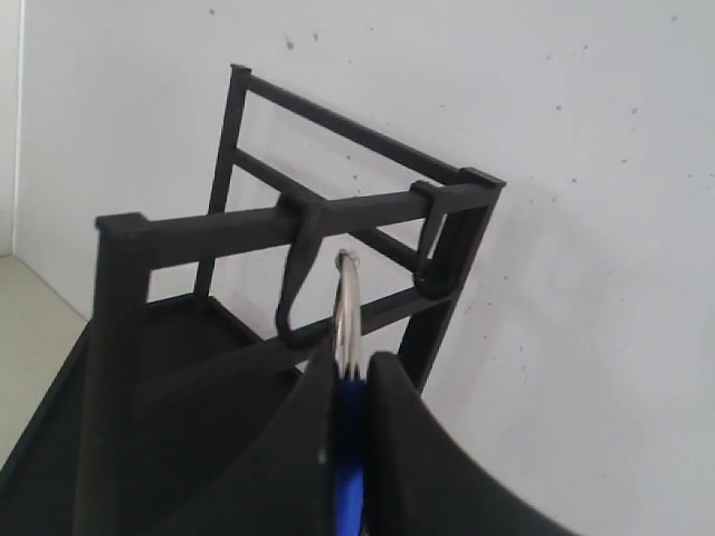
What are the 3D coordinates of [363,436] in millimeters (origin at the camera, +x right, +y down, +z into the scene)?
(1, 35, 103)

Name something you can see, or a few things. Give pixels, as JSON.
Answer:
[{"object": "silver ring", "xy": [346, 307]}]

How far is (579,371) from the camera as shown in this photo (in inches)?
13.49

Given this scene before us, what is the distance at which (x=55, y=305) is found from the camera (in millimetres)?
721

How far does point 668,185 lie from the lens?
0.967 ft

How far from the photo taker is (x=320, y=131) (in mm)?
431

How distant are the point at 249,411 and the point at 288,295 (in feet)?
0.773

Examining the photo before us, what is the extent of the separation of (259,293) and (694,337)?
13.67 inches

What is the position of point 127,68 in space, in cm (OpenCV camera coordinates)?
(-23.3, -18.0, 56.8)

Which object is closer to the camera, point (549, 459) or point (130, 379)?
point (130, 379)

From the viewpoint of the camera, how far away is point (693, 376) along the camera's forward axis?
11.99 inches

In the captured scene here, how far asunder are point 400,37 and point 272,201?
0.174 metres

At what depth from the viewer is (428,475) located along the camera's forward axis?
0.238ft

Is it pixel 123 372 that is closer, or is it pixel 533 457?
pixel 123 372

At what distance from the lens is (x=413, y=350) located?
336mm

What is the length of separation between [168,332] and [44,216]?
1.287 ft

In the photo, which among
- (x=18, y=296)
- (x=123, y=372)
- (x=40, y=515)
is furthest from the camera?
(x=18, y=296)

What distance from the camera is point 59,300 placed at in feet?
2.405
